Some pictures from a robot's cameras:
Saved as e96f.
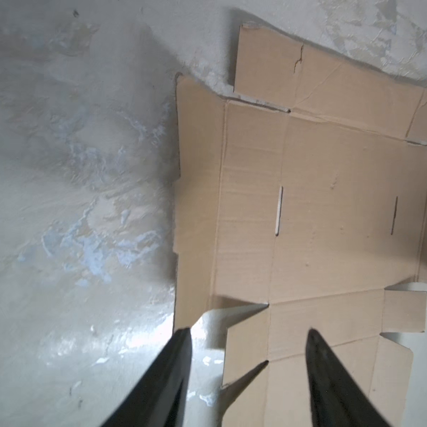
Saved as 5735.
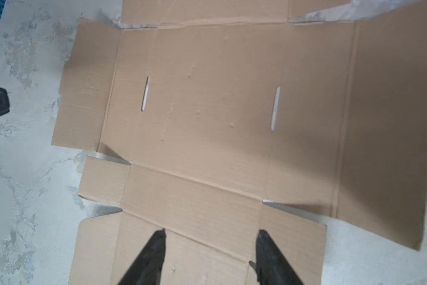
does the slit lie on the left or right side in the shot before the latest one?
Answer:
right
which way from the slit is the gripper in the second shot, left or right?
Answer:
left
